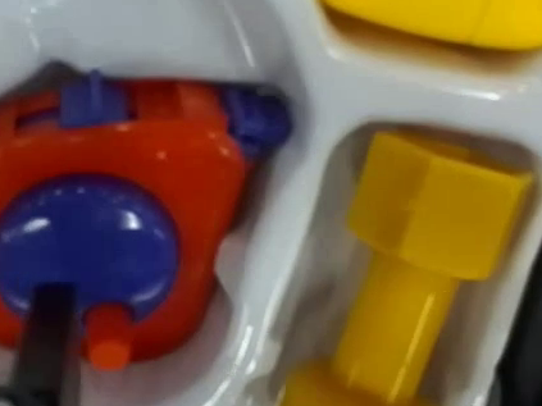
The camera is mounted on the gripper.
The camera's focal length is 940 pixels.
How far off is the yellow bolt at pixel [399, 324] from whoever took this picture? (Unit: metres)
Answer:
0.154 metres
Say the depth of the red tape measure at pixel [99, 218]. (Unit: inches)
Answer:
6.2 inches
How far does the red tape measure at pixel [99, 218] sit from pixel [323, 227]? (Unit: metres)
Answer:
0.038 metres
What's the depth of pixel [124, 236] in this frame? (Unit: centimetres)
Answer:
15.8 centimetres
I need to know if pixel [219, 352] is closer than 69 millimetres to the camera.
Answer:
No
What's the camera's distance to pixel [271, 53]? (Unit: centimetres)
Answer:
15.4 centimetres
